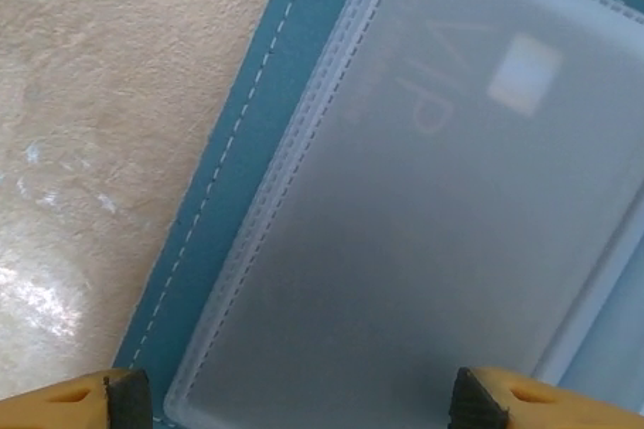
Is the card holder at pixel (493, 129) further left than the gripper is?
no
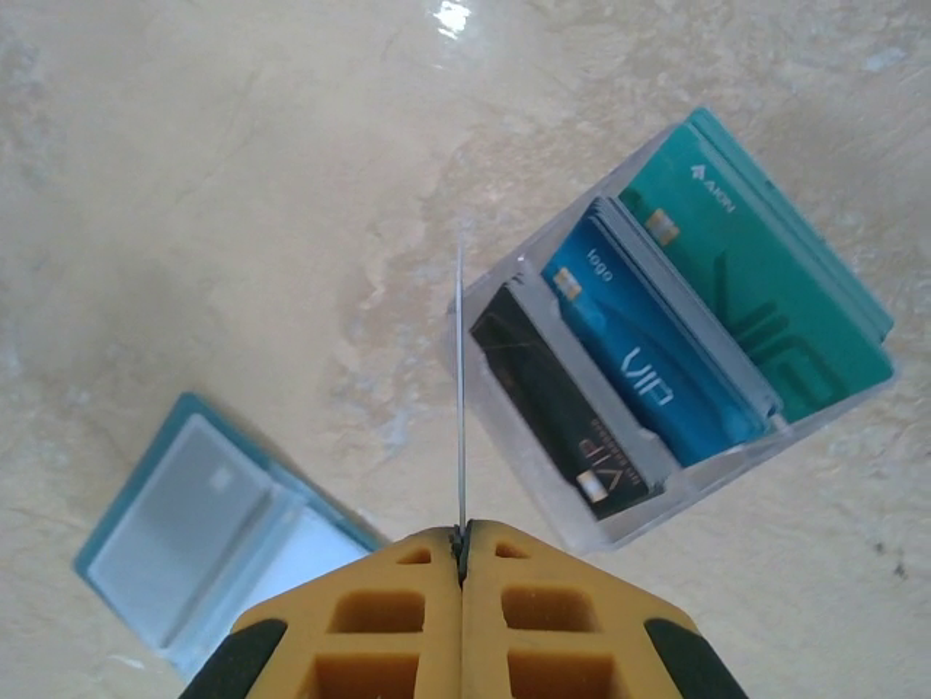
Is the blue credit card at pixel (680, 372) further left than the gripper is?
no
